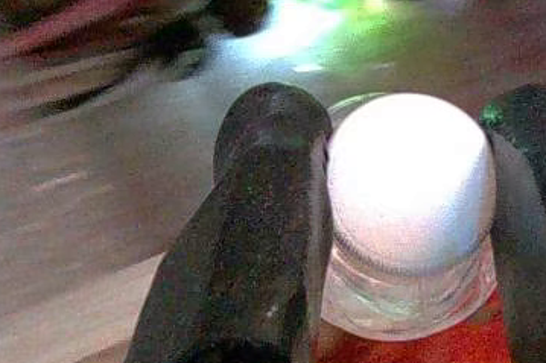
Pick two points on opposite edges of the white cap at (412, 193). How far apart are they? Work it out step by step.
Actual span: about 2.6 cm
Edges: (412, 94), (412, 274)
Span in pixels = 274 - 94 = 180 px
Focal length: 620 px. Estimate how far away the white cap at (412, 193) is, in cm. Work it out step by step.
Distance from the camera = focal length * actual span / span in pixels = 620 * 2.6 / 180 = 9.0 cm
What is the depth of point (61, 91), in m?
0.409
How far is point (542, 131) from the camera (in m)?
0.081
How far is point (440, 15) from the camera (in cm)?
47.5
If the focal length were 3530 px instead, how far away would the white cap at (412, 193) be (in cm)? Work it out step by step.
Distance from the camera = focal length * actual span / span in pixels = 3530 * 2.6 / 180 = 51.0 cm
